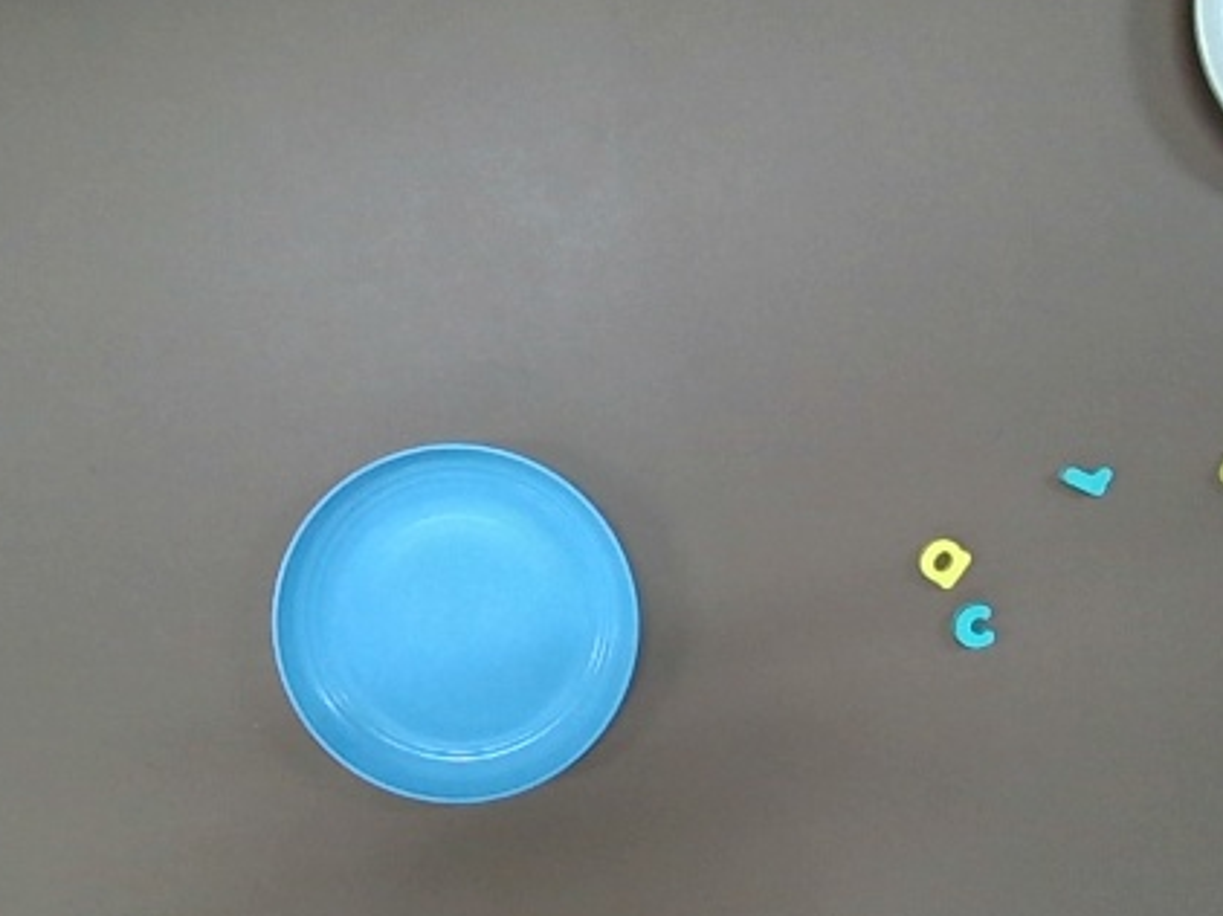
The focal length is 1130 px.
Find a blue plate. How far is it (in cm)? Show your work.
Pixel: (453, 618)
Edges: (328, 494), (584, 751)
Size in the image = sqrt((584 - 328)^2 + (751 - 494)^2) = 363 px
Real size: about 19.7 cm
Depth = focal length * real size / size in the image = 1130 * 19.7 / 363 = 61.3 cm
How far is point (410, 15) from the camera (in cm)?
59.4
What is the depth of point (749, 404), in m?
0.623
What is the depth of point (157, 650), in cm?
63.0
